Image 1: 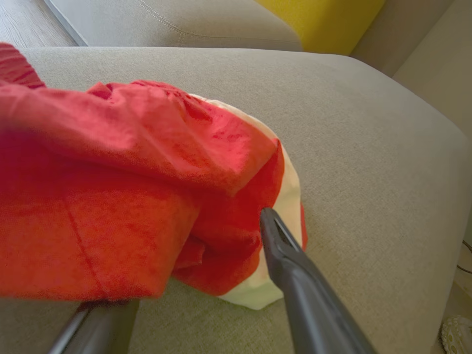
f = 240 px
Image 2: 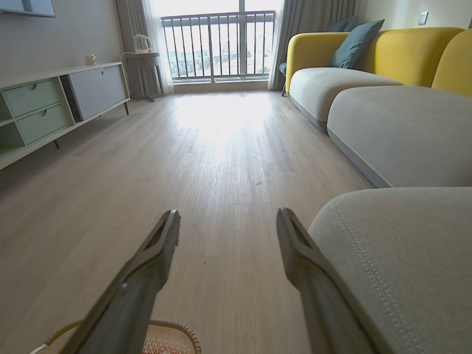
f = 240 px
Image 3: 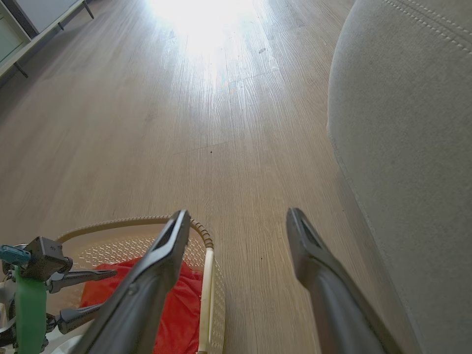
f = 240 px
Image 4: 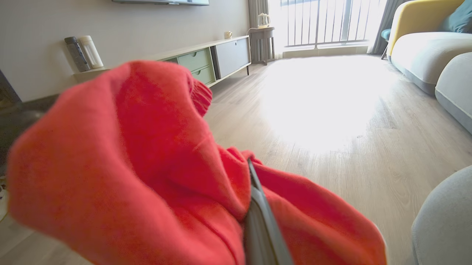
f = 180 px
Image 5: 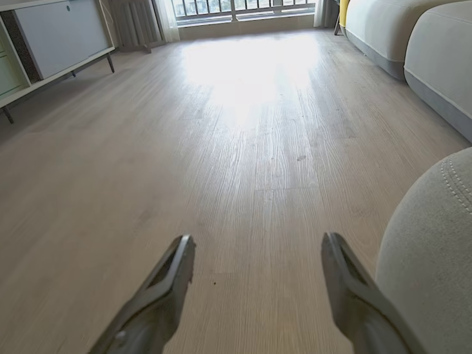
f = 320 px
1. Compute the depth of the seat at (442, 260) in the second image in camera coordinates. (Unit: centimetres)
About 29.7 cm
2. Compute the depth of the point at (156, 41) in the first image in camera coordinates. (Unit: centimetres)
About 52.4 cm
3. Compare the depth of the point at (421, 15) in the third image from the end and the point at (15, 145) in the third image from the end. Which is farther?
The point at (15, 145) in the third image from the end
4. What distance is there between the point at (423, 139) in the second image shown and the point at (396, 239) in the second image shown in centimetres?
About 60.0 cm
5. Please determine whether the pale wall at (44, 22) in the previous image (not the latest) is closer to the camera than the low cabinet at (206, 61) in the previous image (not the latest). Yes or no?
Yes
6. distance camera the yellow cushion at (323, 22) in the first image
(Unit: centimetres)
About 77.1 cm
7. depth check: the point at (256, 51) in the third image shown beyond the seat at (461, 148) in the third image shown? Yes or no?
Yes
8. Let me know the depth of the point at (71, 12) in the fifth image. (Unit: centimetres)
About 191.6 cm
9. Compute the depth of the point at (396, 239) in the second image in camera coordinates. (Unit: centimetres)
About 34.2 cm
